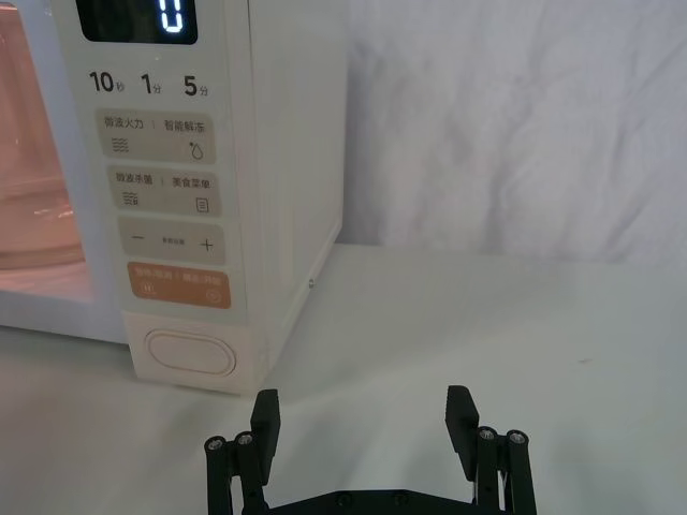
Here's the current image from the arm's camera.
Work out how far the button is from the camera's viewpoint. [centimetres] Format: JSON
=> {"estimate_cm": 25.1}
Sanity check: how long is the button really, in centimetres? Format: JSON
=> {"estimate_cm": 5.6}
